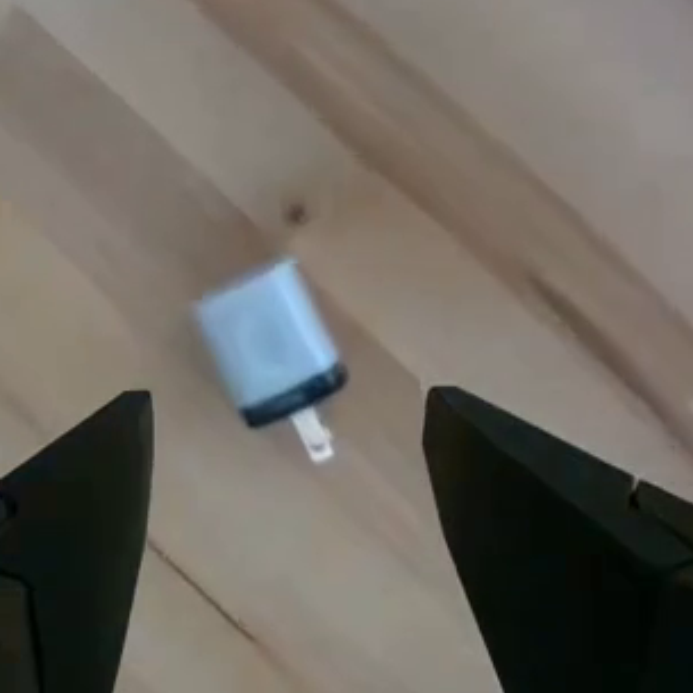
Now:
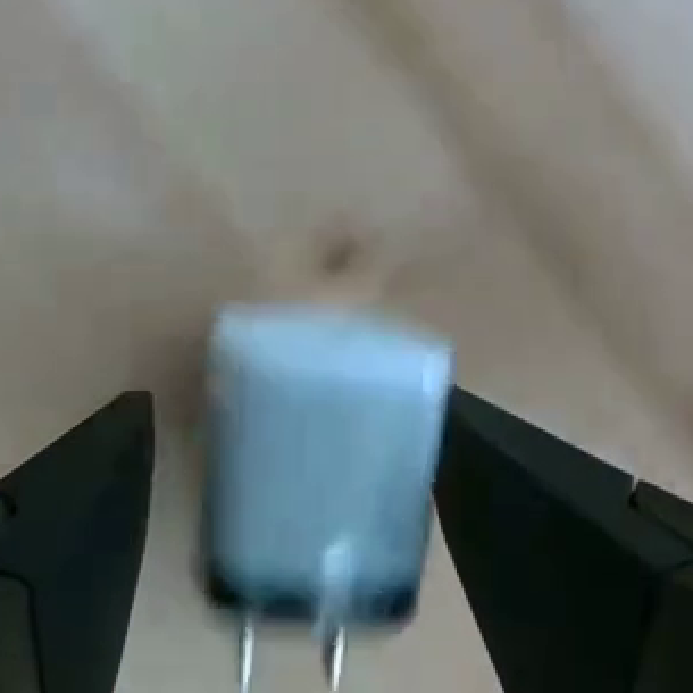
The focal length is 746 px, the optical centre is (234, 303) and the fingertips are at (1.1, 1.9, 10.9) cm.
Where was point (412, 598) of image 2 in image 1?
[344, 374]
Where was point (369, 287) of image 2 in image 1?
[317, 228]
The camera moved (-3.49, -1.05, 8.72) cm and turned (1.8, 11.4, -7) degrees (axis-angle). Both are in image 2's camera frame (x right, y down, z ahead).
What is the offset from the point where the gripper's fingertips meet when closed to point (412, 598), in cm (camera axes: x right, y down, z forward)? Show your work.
In image 1: (344, 374)
Lens distortion: small
Without the rotation = (344, 374) rotated by (-1.8, -11.4, 7) degrees = (184, 401)
Parallax in x = 184 − 412 = -228 px
Pixels from centre = 184 − 234 = -50 px
Depth = (focal length × move right − pixels from centre × move ahead) / parallax = (746 × (-3.49) − (-50) × 8.72) / (-228) = (-2603.54 − (-436)) / (-228) = -2167.54 / (-228) = 9.5 cm
Right of the camera = (x − centre x) × depth / focal length = (412 − 234) × 9.5 / 746 = 2.3 cm
Down from the camera = (y − centre y) × depth / focal length = (598 − 303) × 9.5 / 746 = 3.8 cm
Offset = (right, down, depth) − fingertips = (2.3, 3.8, 9.5) − (1.1, 1.9, 10.9) = (1.2, 1.9, -1.4) cm
Would closing now pinch that exact spot? maybe
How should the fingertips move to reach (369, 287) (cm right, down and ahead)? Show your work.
In image 1: (317, 228)
Lens distortion: small
Without the rotation = (317, 228) rotated by (-1.8, -11.4, 7) degrees = (175, 253)
Parallax in x = 175 − 369 = -194 px
Pixels from centre = 175 − 234 = -59 px
Depth = (focal length × move right − pixels from centre × move ahead) / parallax = (746 × (-3.49) − (-59) × 8.72) / (-194) = (-2603.54 − (-514.48)) / (-194) = -2089.06 / (-194) = 10.8 cm
Right of the camera = (x − centre x) × depth / focal length = (369 − 234) × 10.8 / 746 = 2.0 cm
Down from the camera = (y − centre y) × depth / focal length = (287 − 303) × 10.8 / 746 = -0.2 cm
Offset = (right, down, depth) − fingertips = (2.0, -0.2, 10.8) − (1.1, 1.9, 10.9) = (0.9, -2.1, -0.1) cm
Would closing now pinch that exact spot? no
